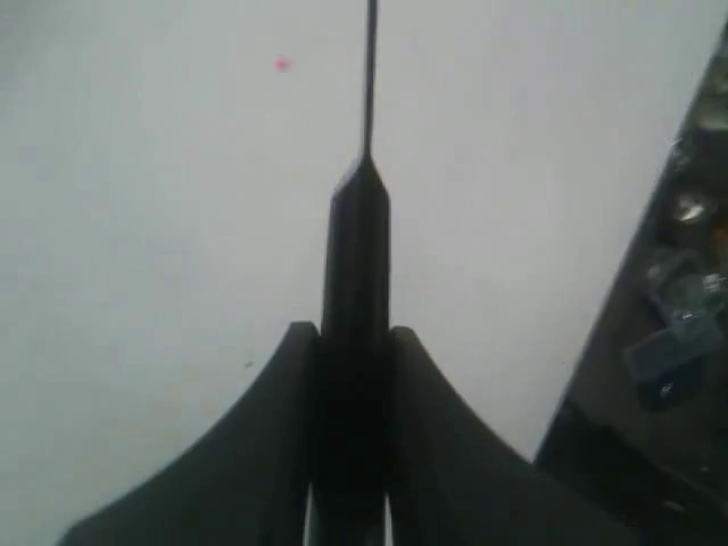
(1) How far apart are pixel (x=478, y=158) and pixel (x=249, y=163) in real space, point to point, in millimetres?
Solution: Around 116 mm.
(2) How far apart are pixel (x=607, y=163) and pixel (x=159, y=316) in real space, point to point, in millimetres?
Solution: Around 251 mm.
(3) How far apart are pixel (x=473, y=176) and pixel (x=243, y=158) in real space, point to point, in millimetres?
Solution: Around 116 mm.
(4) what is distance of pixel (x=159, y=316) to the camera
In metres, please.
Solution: Looks like 0.246 m.
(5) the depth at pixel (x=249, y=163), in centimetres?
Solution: Roughly 24.6 cm.
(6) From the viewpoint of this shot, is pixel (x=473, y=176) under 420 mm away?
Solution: Yes.
